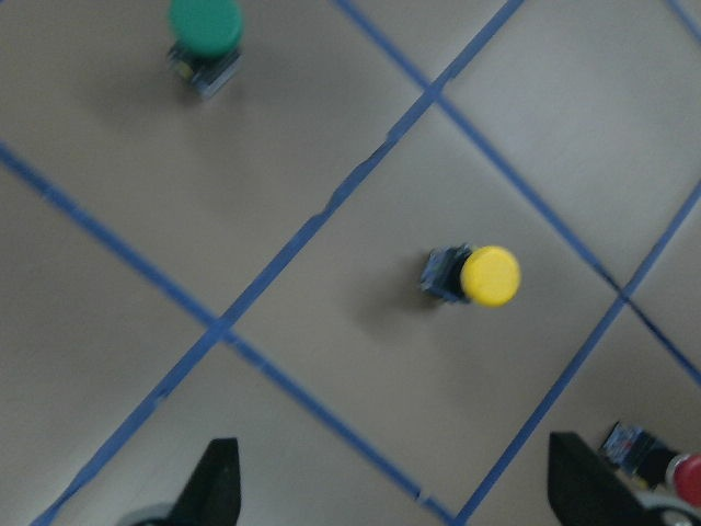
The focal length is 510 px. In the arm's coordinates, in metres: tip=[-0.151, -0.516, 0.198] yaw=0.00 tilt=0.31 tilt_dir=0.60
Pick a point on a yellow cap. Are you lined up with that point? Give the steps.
Yellow cap: at (490, 274)
Spot straight below the gripper: (298, 371)
Offset right in the picture ≈ 0.104 m
Offset up in the picture ≈ 0.062 m
Picture right, in the arm's axes = (cos(yaw), sin(yaw)) = (cos(0.00), sin(0.00)) = (1.000, 0.000)
Picture up, in the arm's axes = (-sin(yaw), cos(yaw)) = (0.000, 1.000)
Move = offset right * picture right + offset up * picture up = 0.104 * (1.000, 0.000) + 0.062 * (0.000, 1.000) = (0.104, 0.062) m
New position = tip + move = (-0.151, -0.516) + (0.104, 0.062) = (-0.047, -0.454) m
Distance to move = sqrt(0.104^2 + 0.062^2) = 0.121 m
Lined up (within 0.02 m)? 0.121 >= 0.02, so no
